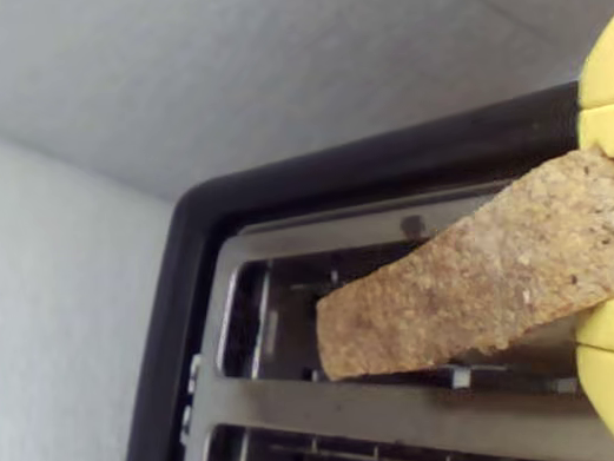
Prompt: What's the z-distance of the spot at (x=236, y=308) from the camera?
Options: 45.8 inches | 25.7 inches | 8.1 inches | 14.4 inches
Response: 14.4 inches

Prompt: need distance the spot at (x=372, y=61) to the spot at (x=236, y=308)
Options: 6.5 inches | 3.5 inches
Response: 6.5 inches

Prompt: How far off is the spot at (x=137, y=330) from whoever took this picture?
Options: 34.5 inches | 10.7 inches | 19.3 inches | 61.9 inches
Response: 19.3 inches

